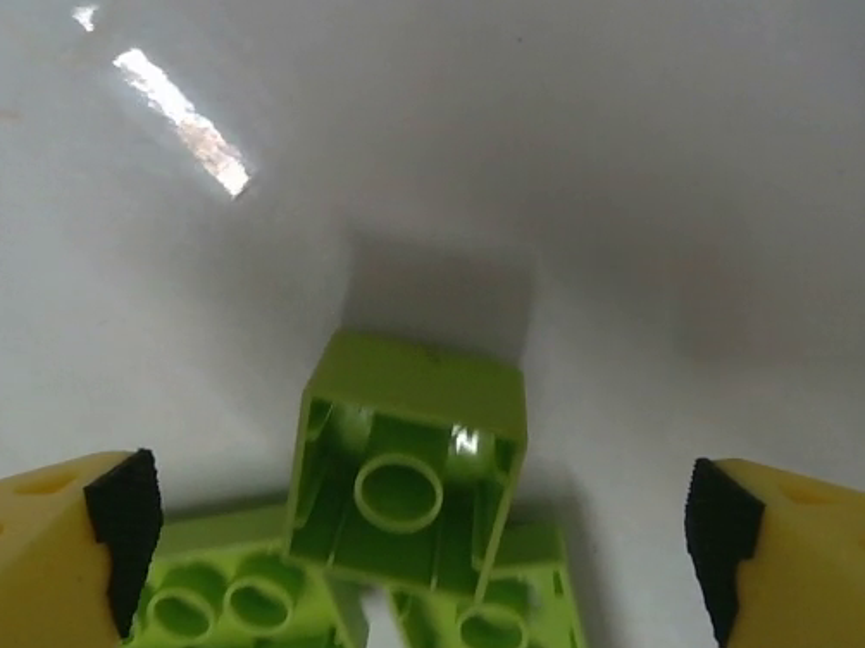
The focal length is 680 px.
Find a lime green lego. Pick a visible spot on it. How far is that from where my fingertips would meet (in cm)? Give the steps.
Where the fingertips would meet: pixel (423, 487), depth ≈ 9.4 cm
Lime green lego: pixel (410, 429), depth ≈ 10.2 cm
Forward = object depth − fingertip depth = 10.2 − 9.4 = 0.8 cm
Right of the fingertips ≈ -0.2 cm
Down from the fingertips ≈ -0.6 cm
Straight-line distance = √(forward² + right² + down²) = √(0.8² + (-0.2)² + (-0.6)²) = 1.0 cm
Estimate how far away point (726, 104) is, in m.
0.10
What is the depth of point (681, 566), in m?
0.12
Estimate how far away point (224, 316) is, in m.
0.12
